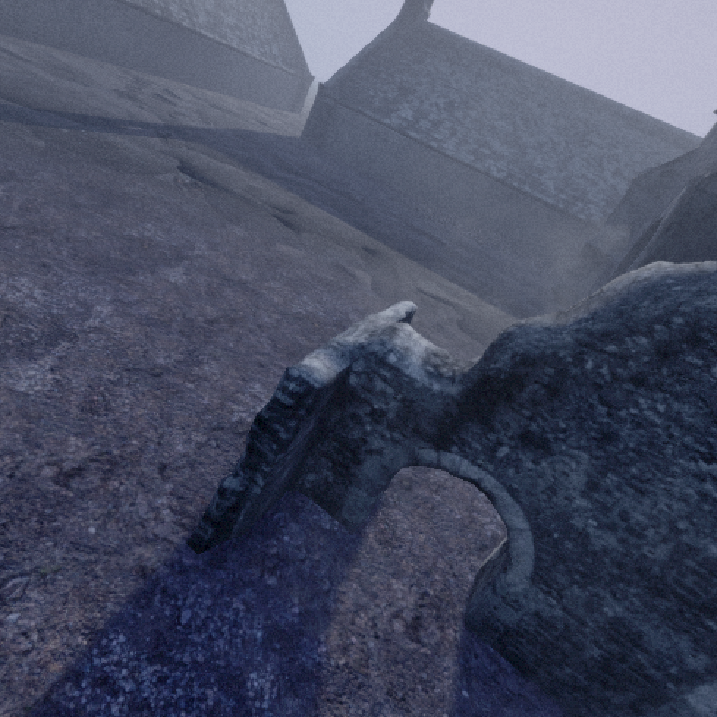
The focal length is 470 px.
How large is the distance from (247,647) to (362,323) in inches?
117

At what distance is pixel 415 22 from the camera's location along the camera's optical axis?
92.4 feet

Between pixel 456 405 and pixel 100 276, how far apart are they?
5.48m

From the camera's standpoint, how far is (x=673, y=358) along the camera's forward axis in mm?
3382

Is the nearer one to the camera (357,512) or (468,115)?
(357,512)

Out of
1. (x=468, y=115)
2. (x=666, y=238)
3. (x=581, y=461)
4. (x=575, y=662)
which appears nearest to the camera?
(x=581, y=461)

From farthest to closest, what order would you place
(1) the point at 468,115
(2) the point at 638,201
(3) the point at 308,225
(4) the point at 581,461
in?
(1) the point at 468,115 → (2) the point at 638,201 → (3) the point at 308,225 → (4) the point at 581,461

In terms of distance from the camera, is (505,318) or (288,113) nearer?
(505,318)

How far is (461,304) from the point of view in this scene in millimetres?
13220

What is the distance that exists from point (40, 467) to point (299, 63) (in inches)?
1663

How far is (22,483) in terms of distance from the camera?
378cm

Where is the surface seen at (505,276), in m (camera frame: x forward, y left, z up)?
(18.93, -5.79, 3.35)

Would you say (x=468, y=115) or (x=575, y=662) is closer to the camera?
(x=575, y=662)

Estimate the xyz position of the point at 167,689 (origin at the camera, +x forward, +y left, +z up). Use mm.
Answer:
(3218, 1269, -2166)

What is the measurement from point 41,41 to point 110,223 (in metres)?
18.4

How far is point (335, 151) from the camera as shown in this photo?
89.0 feet

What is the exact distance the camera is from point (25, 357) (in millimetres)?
4800

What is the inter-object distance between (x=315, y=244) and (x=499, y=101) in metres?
20.8

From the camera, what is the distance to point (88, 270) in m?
6.57

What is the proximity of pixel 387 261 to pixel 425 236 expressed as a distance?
595 cm

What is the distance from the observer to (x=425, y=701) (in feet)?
13.1

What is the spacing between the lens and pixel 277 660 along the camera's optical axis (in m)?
3.69

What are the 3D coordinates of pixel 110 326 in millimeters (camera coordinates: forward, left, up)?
(5812, 3196, 427)
